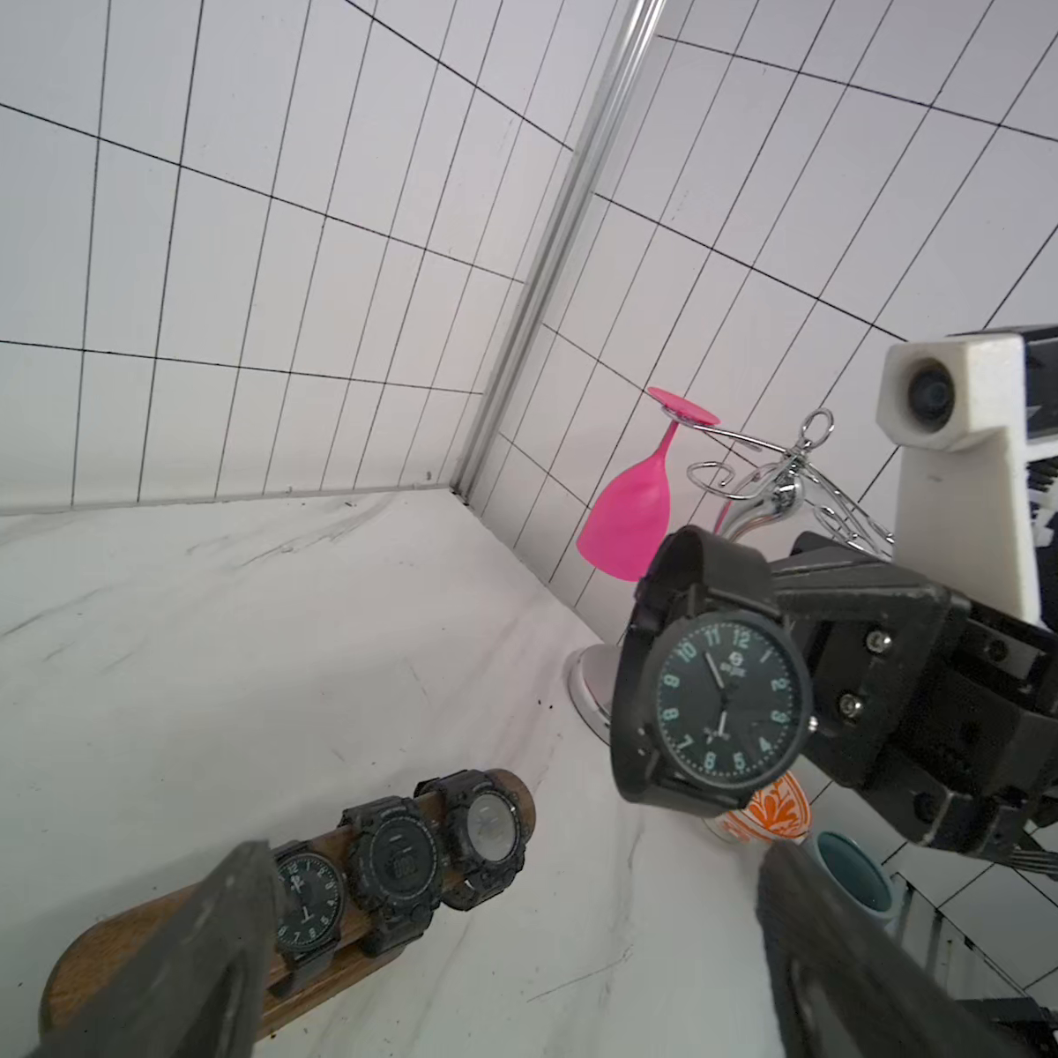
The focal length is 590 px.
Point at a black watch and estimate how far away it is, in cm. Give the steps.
Pixel: (713, 674)
Endpoints: (689, 812), (745, 546)
Apparent span = sqrt((745 - 689)^2 + (812 - 546)^2) = 272 px
Actual span: about 6.3 cm
Distance from the camera = focal length * actual span / apparent span = 590 * 6.3 / 272 = 13.7 cm
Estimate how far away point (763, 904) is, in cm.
9.2
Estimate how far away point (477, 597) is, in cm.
69.2
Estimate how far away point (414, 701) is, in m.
0.53
